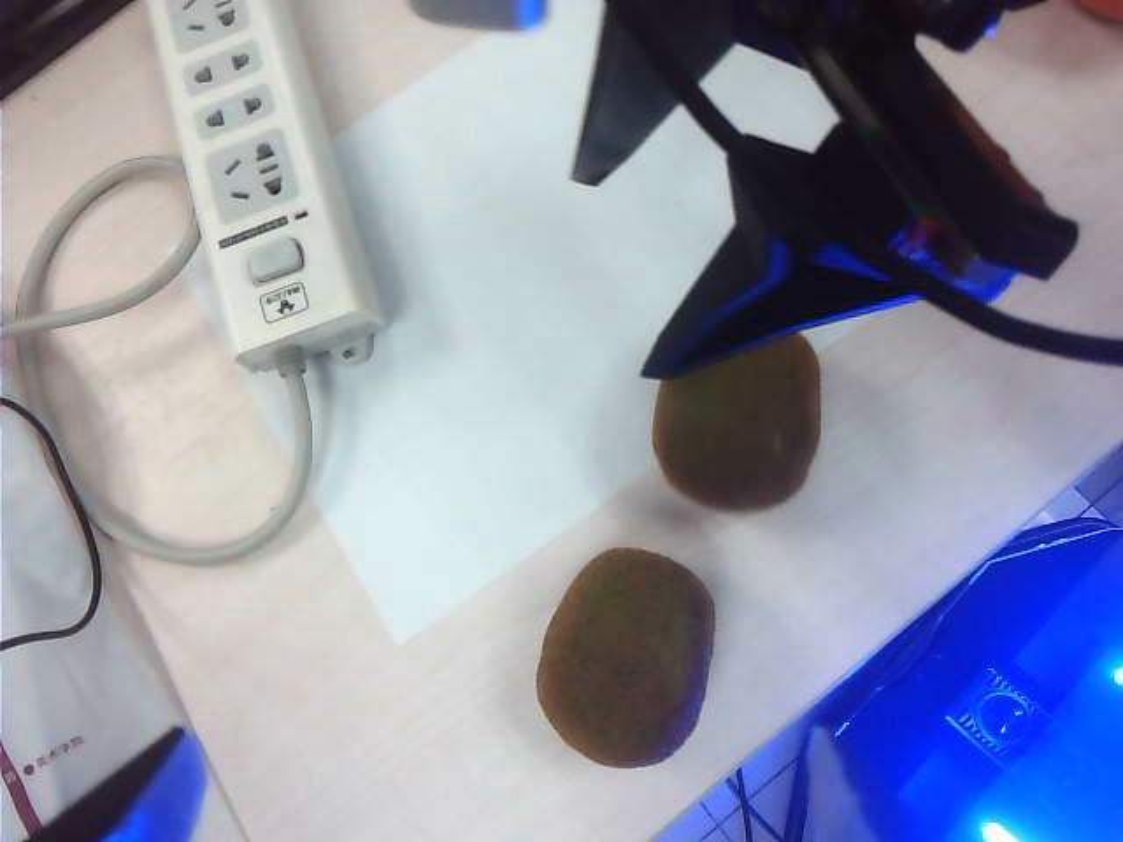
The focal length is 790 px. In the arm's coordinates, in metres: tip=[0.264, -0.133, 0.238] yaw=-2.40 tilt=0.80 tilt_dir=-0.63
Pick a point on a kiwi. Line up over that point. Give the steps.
Kiwi: at (629, 635)
Where the gripper would land: (644, 687)
Error right in the picture ≈ -0.004 m
Error up in the picture ≈ 0.016 m
Picture right, in the arm's axes = (cos(yaw), sin(yaw)) = (cos(-2.40), sin(-2.40)) = (-0.737, -0.675)
Picture up, in the arm's axes = (-sin(yaw), cos(yaw)) = (0.675, -0.737)
Move = error right × picture right + error up × picture up = -0.004 × (-0.737, -0.675) + 0.016 × (0.675, -0.737) = (0.014, -0.009) m
New position = tip + move = (0.264, -0.133) + (0.014, -0.009) = (0.278, -0.142) m
Length of the move = √(0.014² + (-0.009)²) = 0.017 m
Already lined up (within 0.02 m)? 0.017 < 0.02, so yes
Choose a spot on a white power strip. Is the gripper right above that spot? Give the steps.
White power strip: at (293, 281)
Where the gripper would land: (644, 687)
Error right in the picture ≈ -0.138 m
Error up in the picture ≈ 0.148 m
Picture right, in the arm's axes = (cos(yaw), sin(yaw)) = (cos(-2.40), sin(-2.40)) = (-0.737, -0.675)
Picture up, in the arm's axes = (-sin(yaw), cos(yaw)) = (0.675, -0.737)
Move = error right × picture right + error up × picture up = -0.138 × (-0.737, -0.675) + 0.148 × (0.675, -0.737) = (0.202, -0.016) m
New position = tip + move = (0.264, -0.133) + (0.202, -0.016) = (0.466, -0.149) m
Length of the move = √(0.202² + (-0.016)²) = 0.203 m
Lined up (within 0.02 m)? 0.203 ≥ 0.02, so no
